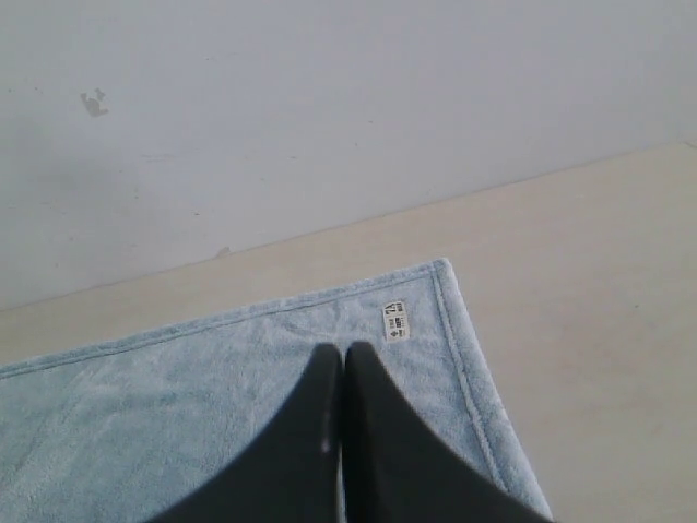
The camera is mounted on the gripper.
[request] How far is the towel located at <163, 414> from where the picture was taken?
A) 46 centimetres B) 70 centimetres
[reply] A
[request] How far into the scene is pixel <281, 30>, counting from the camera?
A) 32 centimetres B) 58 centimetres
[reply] B
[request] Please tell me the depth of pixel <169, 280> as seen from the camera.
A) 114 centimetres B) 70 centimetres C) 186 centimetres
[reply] B
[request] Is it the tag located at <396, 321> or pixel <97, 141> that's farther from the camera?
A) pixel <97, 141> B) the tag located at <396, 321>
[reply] A
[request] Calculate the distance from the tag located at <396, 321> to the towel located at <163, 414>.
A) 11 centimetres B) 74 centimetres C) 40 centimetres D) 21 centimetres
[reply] D
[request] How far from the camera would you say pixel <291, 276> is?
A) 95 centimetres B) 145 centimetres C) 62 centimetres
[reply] C
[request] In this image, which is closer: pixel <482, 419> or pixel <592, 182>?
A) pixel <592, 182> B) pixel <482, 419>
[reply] B
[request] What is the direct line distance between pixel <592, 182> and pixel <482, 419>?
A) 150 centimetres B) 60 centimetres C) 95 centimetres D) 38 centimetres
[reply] D
